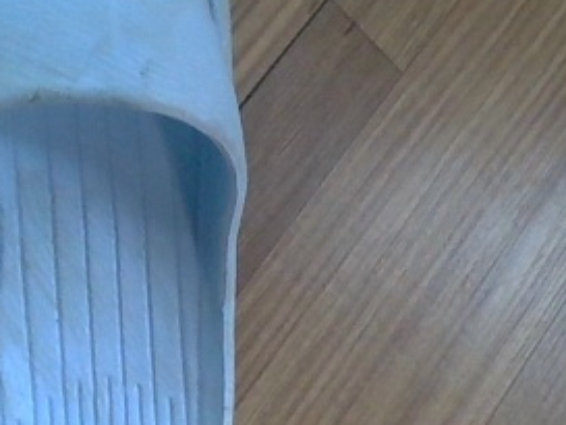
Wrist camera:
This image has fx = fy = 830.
I'd like the distance from the camera to the surface at (535, 264). [cm]
Approximately 30.5 centimeters
I'd like the distance from the camera to the surface at (278, 249). [cm]
Approximately 26.0 centimeters
I'd like the distance from the camera to the surface at (36, 15). [cm]
Approximately 17.4 centimeters
I'd like the distance from the camera to the surface at (556, 100). [cm]
Approximately 31.4 centimeters
I'd like the distance from the camera to the surface at (558, 330). [cm]
Approximately 30.8 centimeters
I'd like the distance from the camera to the surface at (171, 148). [cm]
Approximately 23.1 centimeters
Compute the depth of the surface at (496, 253) in camera coordinates. [cm]
Approximately 29.7 centimeters
Estimate, in the real 3D scene, the distance from the surface at (556, 100) to the surface at (558, 330). [cm]
Approximately 8.5 centimeters
